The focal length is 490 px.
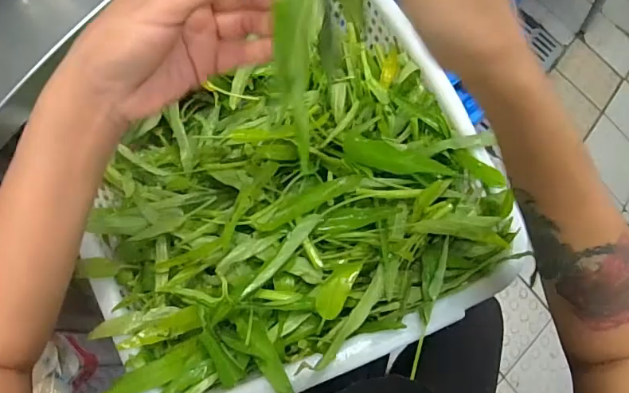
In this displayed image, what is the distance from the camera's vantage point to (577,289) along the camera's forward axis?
0.865 feet

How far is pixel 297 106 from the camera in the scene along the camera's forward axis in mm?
239

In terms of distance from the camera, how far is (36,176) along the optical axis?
23.4 centimetres

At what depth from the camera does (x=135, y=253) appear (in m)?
0.388

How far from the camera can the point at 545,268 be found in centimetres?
28.3

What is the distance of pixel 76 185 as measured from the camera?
251 millimetres

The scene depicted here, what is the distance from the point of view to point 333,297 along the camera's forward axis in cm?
33.6

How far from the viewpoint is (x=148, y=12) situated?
0.215 metres
